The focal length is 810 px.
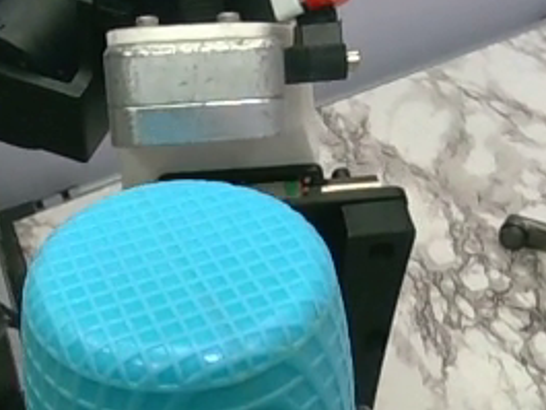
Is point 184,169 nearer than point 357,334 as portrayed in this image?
Yes

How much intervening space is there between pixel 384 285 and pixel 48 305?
170mm

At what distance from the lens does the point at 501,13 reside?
3.283 feet

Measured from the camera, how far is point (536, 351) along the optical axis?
2.089 ft

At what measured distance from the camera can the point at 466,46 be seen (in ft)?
3.309

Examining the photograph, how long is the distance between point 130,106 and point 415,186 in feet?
2.049

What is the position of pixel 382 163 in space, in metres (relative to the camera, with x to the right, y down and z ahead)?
(0.108, -0.039, 0.822)

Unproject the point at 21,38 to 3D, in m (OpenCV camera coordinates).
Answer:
(-0.092, -0.060, 0.301)

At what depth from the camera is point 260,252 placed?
8.9 centimetres

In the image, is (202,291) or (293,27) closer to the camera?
(202,291)

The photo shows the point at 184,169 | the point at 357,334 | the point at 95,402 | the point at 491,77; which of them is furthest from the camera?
the point at 491,77

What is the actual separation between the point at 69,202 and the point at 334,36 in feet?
2.253

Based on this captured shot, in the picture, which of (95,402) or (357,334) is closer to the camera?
(95,402)

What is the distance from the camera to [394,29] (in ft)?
3.115

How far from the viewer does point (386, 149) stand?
2.746ft

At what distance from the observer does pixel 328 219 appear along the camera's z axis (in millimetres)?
236

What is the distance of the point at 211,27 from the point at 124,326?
12.5 cm

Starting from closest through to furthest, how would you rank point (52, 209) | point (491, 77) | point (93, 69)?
point (93, 69), point (52, 209), point (491, 77)

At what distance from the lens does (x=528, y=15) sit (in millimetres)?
1018

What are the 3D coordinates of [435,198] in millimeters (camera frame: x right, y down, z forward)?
(153, -4, 777)

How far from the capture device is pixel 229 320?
0.078m

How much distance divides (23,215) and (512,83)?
1.759ft

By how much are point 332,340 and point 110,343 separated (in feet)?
0.080
